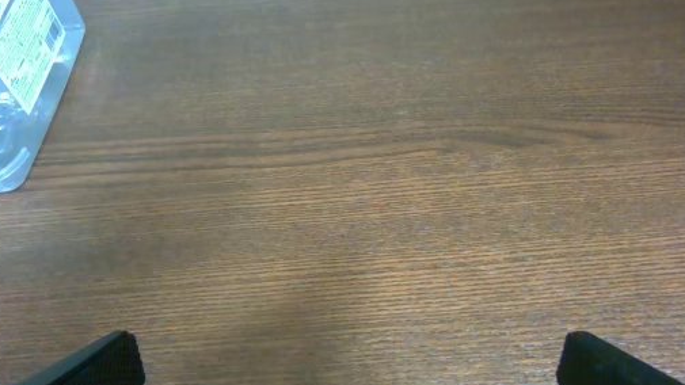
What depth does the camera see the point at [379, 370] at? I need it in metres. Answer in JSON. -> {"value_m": 0.191}
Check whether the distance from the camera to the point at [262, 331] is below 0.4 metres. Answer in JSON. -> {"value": true}
